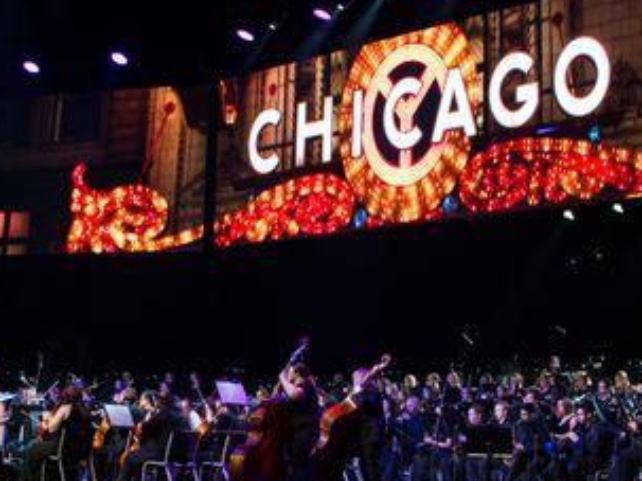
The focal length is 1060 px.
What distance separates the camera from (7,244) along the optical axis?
18.9 metres

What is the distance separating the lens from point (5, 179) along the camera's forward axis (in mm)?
18963

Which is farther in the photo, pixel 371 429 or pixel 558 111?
pixel 558 111

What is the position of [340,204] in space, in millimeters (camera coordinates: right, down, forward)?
(285, -541, 16004)

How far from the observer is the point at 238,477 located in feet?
32.7

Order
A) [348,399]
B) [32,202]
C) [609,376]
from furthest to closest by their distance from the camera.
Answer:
[32,202] > [609,376] > [348,399]

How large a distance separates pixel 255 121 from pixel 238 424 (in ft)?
21.0

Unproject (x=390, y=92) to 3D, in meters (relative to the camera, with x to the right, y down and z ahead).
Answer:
(1.01, -2.15, 15.51)

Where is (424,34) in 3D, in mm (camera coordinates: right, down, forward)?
(1473, -2919, 15237)

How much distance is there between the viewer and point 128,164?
1843 cm

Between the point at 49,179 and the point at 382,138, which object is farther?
the point at 49,179

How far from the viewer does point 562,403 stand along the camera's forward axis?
493 inches

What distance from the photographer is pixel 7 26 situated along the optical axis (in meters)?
18.1

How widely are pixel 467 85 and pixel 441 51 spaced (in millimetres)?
721

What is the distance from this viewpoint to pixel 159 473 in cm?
1332

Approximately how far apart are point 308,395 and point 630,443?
13.7 ft

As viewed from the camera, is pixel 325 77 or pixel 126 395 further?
pixel 325 77

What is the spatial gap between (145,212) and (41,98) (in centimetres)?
298

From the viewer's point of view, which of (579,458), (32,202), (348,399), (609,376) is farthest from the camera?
(32,202)

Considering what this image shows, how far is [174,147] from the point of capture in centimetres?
1826

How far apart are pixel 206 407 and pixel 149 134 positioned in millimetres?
7315

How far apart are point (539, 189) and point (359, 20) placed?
483 cm

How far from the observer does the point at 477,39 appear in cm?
1457
